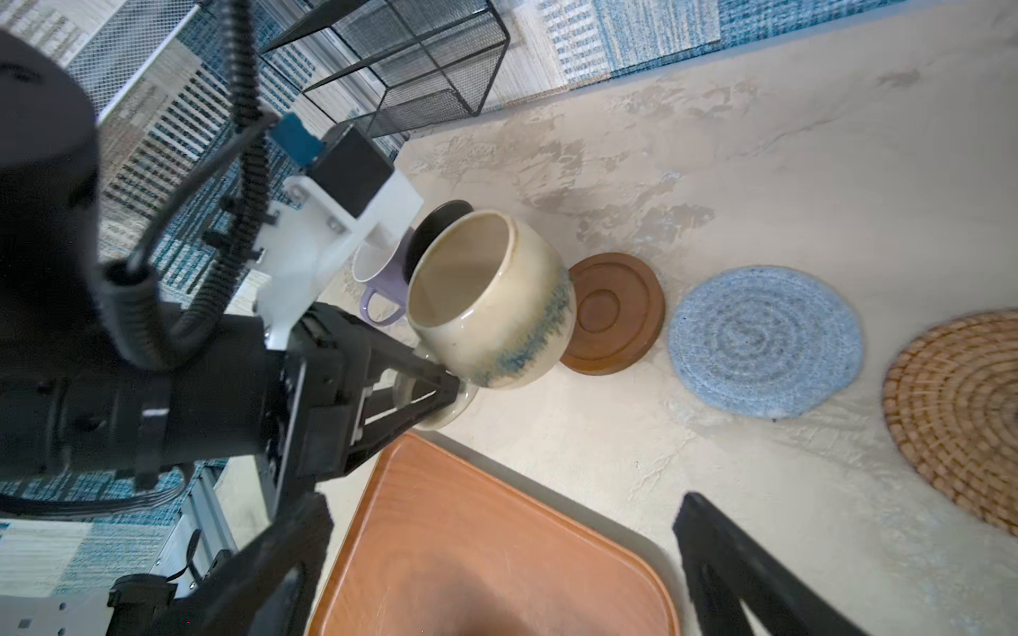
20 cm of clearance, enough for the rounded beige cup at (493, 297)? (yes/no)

Yes

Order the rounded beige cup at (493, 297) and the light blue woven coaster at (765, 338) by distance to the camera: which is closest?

rounded beige cup

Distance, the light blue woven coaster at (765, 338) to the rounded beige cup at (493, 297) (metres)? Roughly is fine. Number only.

0.19

